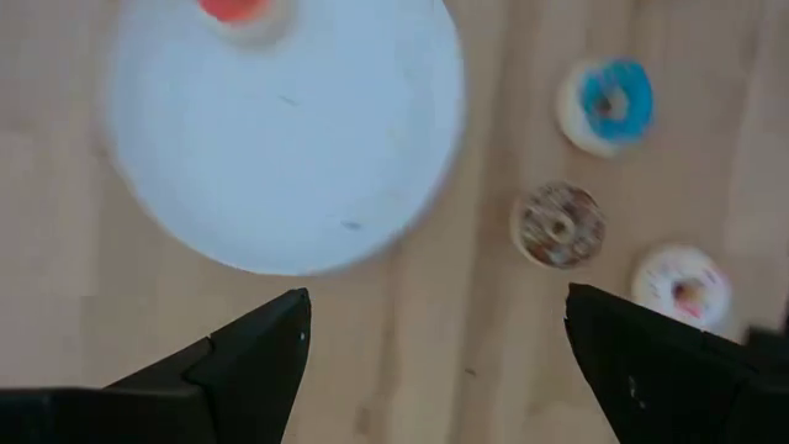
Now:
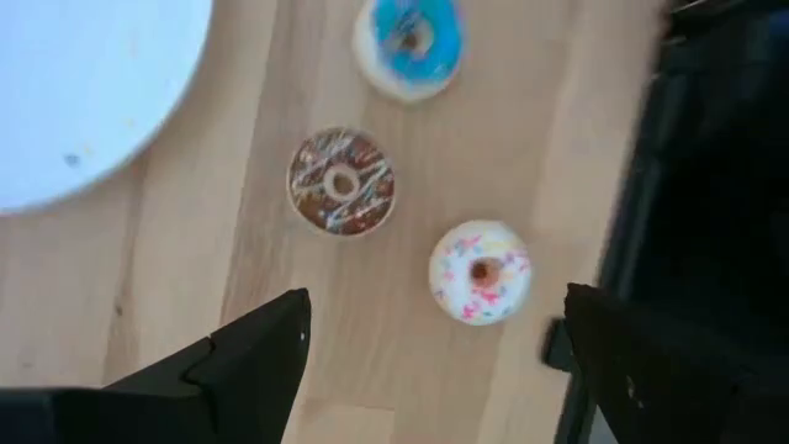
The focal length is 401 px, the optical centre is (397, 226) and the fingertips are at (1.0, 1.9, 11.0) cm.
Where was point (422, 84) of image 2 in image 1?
[622, 140]
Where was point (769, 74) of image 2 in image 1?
out of view
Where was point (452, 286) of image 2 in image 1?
[660, 304]
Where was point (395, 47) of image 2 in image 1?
[598, 113]
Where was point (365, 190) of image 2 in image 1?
[582, 232]
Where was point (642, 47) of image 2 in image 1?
out of view
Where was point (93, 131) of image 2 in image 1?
[370, 204]
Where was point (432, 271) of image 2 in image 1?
[638, 292]
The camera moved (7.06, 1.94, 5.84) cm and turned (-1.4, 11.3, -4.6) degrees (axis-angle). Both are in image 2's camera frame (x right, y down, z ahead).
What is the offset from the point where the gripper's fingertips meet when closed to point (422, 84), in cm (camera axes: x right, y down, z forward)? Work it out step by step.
In image 1: (622, 140)
Lens distortion: small
Corrected for the turn = (622, 140) rotated by (1.4, -11.3, 4.6) degrees = (534, 151)
Disparity in x = 534 - 422 = 112 px
Pixels from centre = 534 - 397 = 137 px
Depth = (focal length * move right - pixels from centre * move ahead) / disparity = (401 * 7.06 - 137 * 5.84) / 112 = (2831.06 - 800.08) / 112 = 2030.98 / 112 = 18.1 cm
Right of the camera = (x - centre x) * depth / focal length = (422 - 397) * 18.1 / 401 = 1.1 cm
Down from the camera = (y - centre y) * depth / focal length = (84 - 226) * 18.1 / 401 = -6.4 cm
Offset = (right, down, depth) - fingertips = (1.1, -6.4, 18.1) - (1.0, 1.9, 11.0) = (0.1, -8.3, 7.1) cm
Between the fingers? no
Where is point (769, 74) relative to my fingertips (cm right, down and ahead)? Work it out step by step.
In image 1: out of view, so can't triangulate
Depth by eye ~ 19.5 cm
Right of the camera ~ 18.3 cm
Down from the camera ~ -7.5 cm
Offset = (right, down, depth) - fingertips = (18.3, -7.5, 19.5) - (1.0, 1.9, 11.0) = (17.3, -9.4, 8.5) cm
Between the fingers? no
